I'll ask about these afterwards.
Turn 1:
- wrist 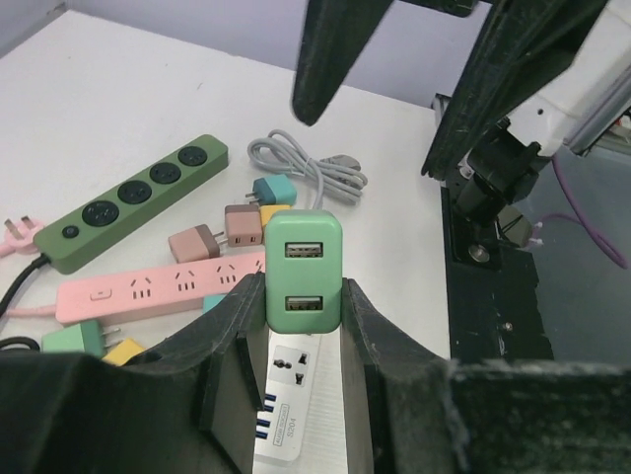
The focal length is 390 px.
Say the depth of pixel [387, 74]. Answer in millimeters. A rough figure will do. Its depth is about 735mm.
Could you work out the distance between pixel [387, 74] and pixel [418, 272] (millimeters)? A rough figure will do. About 430mm.
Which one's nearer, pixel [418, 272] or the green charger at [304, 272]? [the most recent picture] Pretty sure it's the green charger at [304, 272].
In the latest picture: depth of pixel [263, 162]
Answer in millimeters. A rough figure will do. That's 532mm.
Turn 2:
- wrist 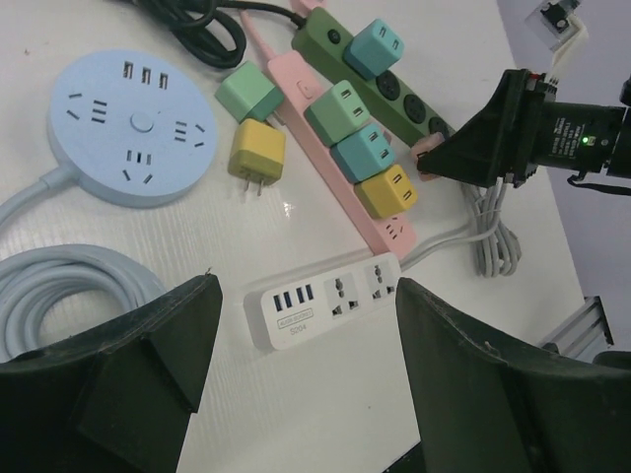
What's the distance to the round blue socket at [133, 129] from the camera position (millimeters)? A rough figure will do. The camera is 262mm from the round blue socket at [133, 129].
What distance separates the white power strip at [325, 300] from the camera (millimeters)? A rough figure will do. The white power strip at [325, 300] sits about 327mm away.
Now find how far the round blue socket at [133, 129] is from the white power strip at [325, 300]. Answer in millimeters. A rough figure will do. ~195mm
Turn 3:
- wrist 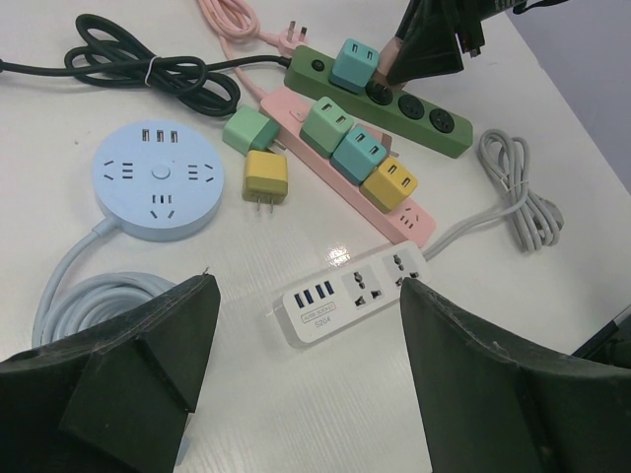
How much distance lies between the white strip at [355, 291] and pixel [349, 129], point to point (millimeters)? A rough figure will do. Roughly 153mm in a straight line.
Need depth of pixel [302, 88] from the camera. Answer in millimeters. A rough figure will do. Looks like 449mm.
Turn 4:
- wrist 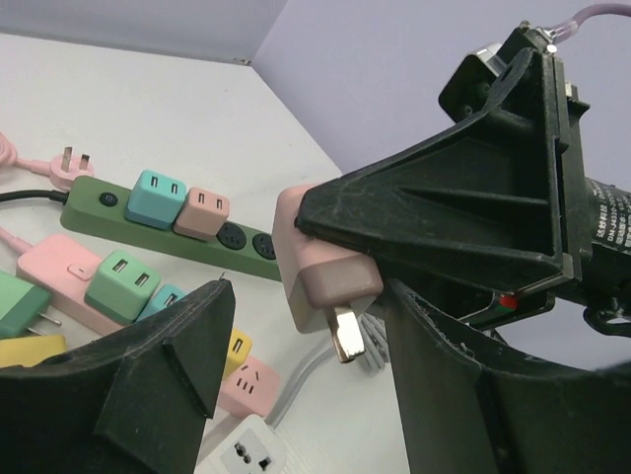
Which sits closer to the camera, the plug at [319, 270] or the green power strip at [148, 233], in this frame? The plug is nearer.
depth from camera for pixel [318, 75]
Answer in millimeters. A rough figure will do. Looks like 754mm.
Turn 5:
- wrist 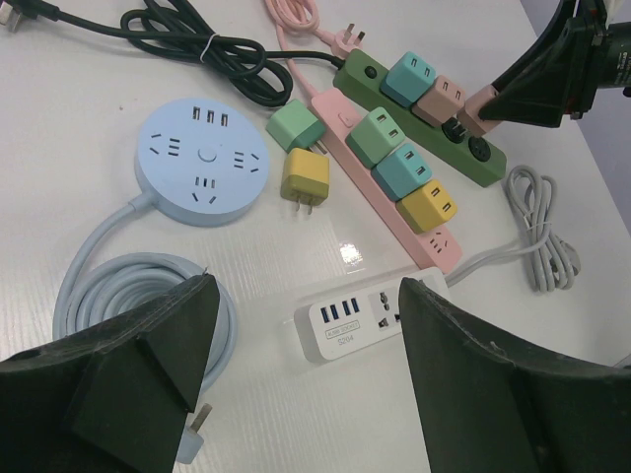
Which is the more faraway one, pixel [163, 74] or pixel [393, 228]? Looks like pixel [393, 228].
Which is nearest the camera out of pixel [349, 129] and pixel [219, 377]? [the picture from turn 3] Pixel [219, 377] is nearer the lens.
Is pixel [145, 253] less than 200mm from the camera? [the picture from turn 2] no
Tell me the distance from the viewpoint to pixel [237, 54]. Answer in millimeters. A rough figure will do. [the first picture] About 737mm.
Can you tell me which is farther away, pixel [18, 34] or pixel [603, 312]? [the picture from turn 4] Farther: pixel [18, 34]
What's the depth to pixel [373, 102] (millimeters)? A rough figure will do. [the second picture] Approximately 425mm.
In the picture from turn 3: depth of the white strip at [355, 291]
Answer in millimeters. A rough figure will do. It's about 354mm away.
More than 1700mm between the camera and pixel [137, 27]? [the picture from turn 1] no
